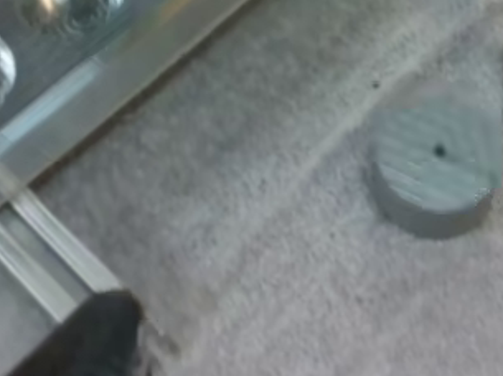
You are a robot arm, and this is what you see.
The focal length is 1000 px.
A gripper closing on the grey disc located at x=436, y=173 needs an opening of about 0.05m.
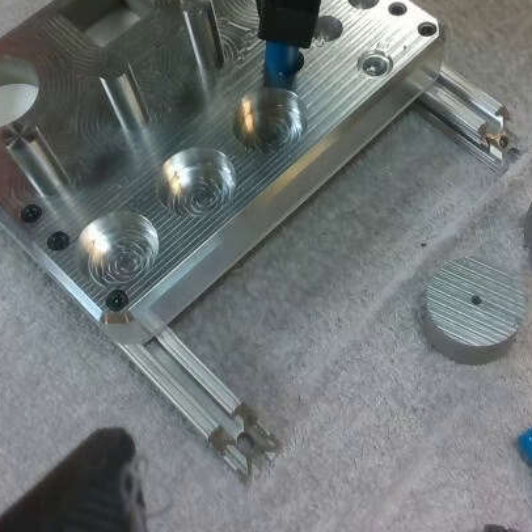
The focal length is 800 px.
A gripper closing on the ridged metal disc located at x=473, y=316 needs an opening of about 0.05m.
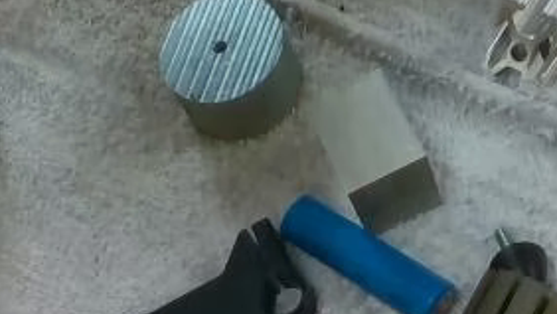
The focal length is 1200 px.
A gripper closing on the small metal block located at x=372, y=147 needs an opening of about 0.03m.
